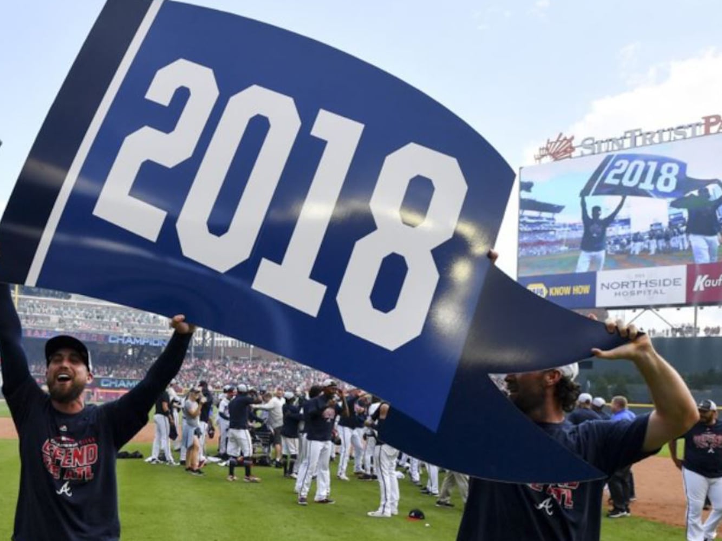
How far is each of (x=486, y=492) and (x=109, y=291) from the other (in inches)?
75.1

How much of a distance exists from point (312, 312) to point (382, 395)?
496 millimetres

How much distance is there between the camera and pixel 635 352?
2627 mm

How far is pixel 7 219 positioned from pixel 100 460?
1.21 meters

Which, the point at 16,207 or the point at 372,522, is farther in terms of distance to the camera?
the point at 372,522

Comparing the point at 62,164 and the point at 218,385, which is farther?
the point at 218,385

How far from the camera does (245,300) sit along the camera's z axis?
3259mm

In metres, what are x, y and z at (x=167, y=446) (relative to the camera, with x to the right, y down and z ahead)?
(-4.78, 4.35, 17.78)

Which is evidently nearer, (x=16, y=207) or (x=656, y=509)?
(x=16, y=207)

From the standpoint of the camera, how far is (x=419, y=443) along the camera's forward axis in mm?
3178

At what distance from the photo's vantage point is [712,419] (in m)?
10.1

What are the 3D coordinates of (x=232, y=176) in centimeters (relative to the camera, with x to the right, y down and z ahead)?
(-61, -44, 338)

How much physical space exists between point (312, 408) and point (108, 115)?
1045 centimetres

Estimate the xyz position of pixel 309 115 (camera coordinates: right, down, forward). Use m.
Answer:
(-0.25, -0.73, 3.40)

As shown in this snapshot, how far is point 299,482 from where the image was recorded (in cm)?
1319

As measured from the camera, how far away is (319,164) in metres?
3.37

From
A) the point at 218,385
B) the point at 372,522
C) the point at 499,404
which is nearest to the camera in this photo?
the point at 499,404

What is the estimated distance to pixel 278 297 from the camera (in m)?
3.25

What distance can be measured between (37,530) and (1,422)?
102 feet

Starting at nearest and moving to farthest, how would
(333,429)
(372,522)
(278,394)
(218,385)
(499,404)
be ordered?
(499,404)
(372,522)
(333,429)
(278,394)
(218,385)

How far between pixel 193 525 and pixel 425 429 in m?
8.52

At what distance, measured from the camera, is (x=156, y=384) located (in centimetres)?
349

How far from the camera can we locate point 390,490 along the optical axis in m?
12.2
